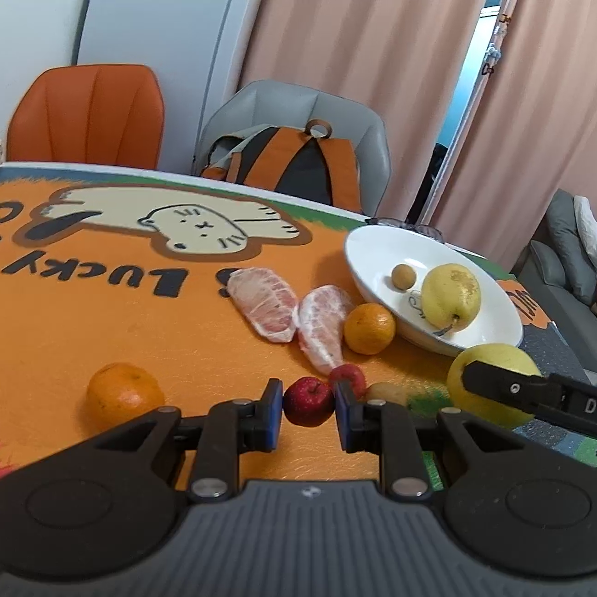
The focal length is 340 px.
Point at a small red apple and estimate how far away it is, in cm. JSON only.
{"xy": [309, 398], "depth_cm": 13.1}
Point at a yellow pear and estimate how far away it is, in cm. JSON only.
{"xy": [452, 293], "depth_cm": 27.7}
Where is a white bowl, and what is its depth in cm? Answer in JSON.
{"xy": [373, 249], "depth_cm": 36.2}
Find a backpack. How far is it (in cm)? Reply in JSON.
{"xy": [289, 160], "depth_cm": 69.4}
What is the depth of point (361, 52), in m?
1.152
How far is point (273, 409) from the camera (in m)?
0.111
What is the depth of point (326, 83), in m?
1.247
